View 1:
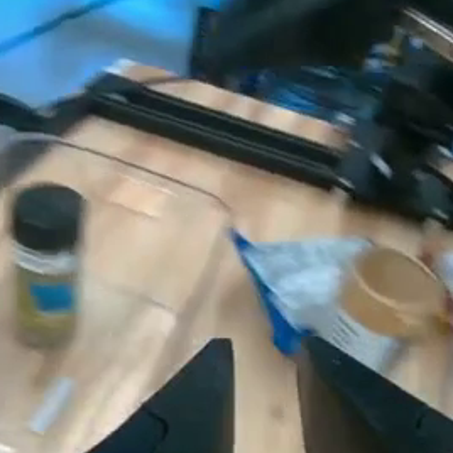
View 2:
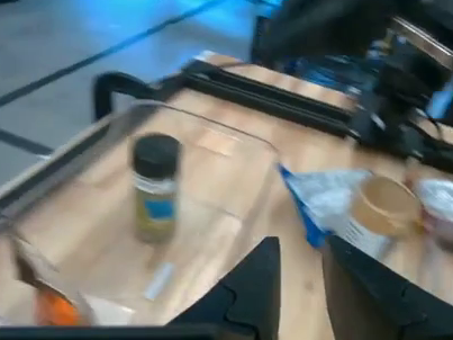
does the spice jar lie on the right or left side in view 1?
left
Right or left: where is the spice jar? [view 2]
left
